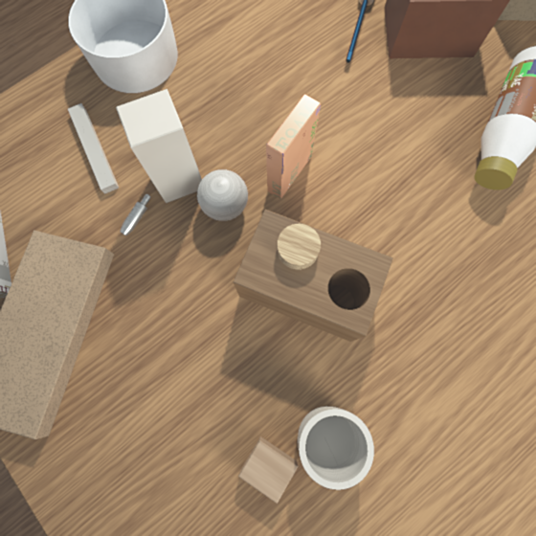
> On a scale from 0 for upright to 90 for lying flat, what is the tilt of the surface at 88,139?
about 90 deg
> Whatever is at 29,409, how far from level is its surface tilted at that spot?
about 0 deg
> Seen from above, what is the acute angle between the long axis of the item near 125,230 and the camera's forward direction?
about 31 deg
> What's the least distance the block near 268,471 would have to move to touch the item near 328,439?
about 5 millimetres
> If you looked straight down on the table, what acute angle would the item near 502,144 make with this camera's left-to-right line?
about 64 deg
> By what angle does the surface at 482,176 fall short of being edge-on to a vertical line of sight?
about 0 deg
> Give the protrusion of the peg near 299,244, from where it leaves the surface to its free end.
about 13 millimetres
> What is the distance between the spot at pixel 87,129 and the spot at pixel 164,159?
about 125 millimetres
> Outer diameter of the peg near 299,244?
about 30 millimetres
